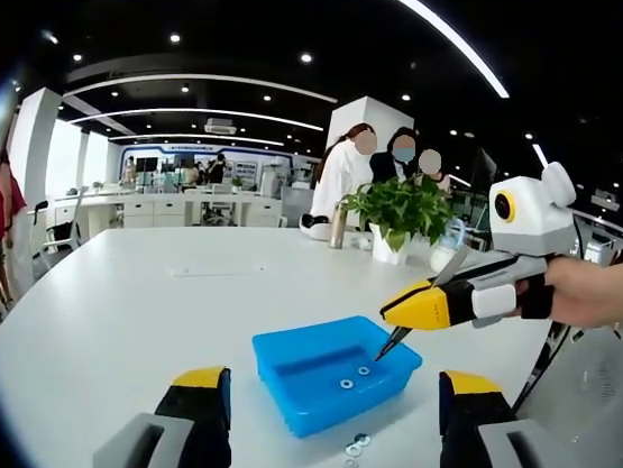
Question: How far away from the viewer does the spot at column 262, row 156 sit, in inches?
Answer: ~202.5 in

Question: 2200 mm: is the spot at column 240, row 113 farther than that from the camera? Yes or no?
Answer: Yes

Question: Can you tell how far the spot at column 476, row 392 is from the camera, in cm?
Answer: ~6.3 cm

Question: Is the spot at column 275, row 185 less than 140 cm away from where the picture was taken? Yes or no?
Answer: No

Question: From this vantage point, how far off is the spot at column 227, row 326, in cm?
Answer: ~34.2 cm

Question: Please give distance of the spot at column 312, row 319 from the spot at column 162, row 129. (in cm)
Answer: ~616.0 cm

